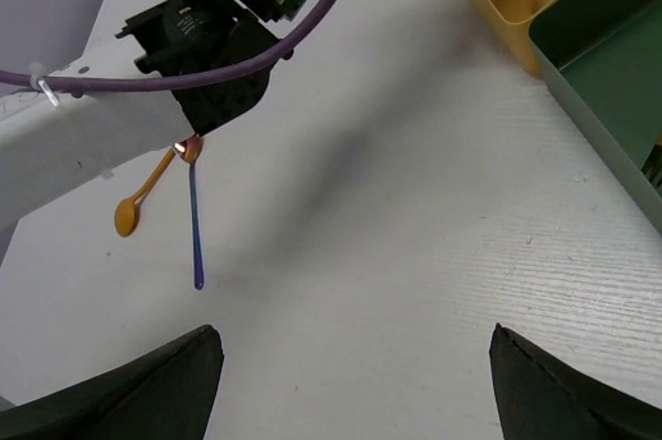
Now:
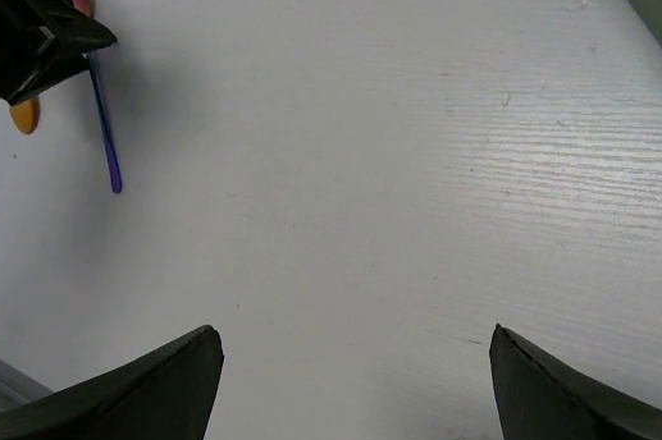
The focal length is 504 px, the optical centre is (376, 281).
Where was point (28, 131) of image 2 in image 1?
[125, 234]
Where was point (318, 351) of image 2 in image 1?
[365, 430]
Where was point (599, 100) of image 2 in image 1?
[599, 244]
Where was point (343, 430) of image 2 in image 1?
out of view
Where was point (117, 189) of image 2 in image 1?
[198, 286]
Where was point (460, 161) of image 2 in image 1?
[492, 282]
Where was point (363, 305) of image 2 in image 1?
[407, 391]
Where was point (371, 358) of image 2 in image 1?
[412, 438]
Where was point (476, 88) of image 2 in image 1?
[506, 229]
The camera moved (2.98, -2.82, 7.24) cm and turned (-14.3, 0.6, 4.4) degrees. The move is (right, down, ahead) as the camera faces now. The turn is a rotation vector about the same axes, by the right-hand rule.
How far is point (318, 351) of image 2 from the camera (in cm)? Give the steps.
Match in image 1: (365, 430)
Lens distortion: small
Without the rotation = (365, 430) rotated by (14.3, -0.6, -4.4) degrees = (367, 301)
Shift in y = 301 − 351 = -50 px
Pixels from centre = 301 − 281 = 20 px
Depth = (focal length × move down − pixels from centre × move ahead) ÷ shift = (504 × (-2.82) − 20 × 7.24) ÷ (-50) = (-1421.28 − 144.8) ÷ (-50) = -1566.08 ÷ (-50) = 31.3 cm
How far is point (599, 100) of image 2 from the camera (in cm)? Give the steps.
Match in image 1: (599, 244)
Lens distortion: small
Without the rotation = (599, 244) rotated by (14.3, -0.6, -4.4) degrees = (596, 95)
Shift in y = 95 − 100 = -5 px, too small to triangulate
Depth by eye ≈ 24.3 cm
